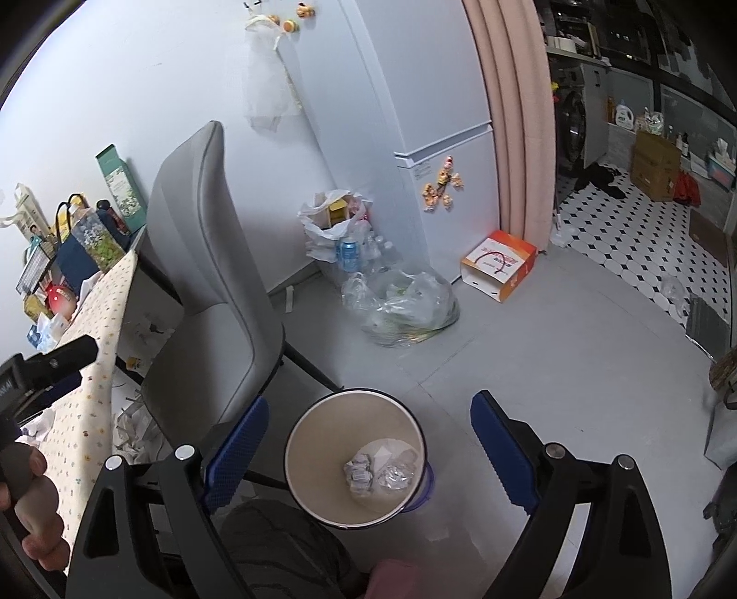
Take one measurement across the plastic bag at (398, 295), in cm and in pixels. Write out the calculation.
Real size ≈ 28.2 cm
Endpoints: (392, 266), (409, 344)
Apparent size = √((409 − 392)² + (344 − 266)²) = 80 px
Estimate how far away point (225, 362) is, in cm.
59.1
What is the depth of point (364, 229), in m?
1.01
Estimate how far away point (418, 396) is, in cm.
87.2
